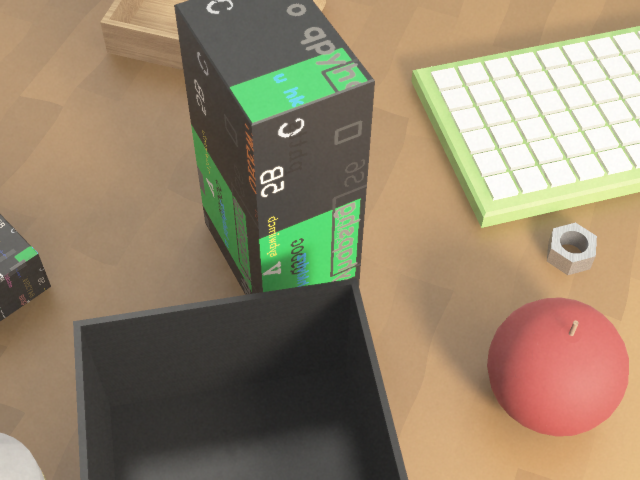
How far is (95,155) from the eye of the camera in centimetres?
61.8

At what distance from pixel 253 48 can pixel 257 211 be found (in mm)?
75

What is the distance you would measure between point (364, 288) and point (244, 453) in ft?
0.402

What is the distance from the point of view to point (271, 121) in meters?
0.409

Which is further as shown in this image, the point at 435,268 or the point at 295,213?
the point at 435,268

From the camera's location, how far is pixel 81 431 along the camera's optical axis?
41.2 cm

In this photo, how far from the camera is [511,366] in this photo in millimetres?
472

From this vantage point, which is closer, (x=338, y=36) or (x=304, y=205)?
(x=338, y=36)

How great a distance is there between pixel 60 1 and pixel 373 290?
0.335 meters

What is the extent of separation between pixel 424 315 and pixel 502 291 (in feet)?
0.162

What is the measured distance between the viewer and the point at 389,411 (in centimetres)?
41.9

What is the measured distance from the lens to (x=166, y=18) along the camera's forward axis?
2.267 ft

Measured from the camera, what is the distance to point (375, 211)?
1.945 feet

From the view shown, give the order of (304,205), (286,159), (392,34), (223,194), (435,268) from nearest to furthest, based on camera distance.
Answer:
1. (286,159)
2. (304,205)
3. (223,194)
4. (435,268)
5. (392,34)

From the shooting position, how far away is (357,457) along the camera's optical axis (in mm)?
494

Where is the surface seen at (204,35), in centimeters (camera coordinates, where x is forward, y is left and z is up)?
(43.7, 5.2, 9.3)

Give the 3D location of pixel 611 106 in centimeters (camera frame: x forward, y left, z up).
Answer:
(62.4, -18.9, 8.7)

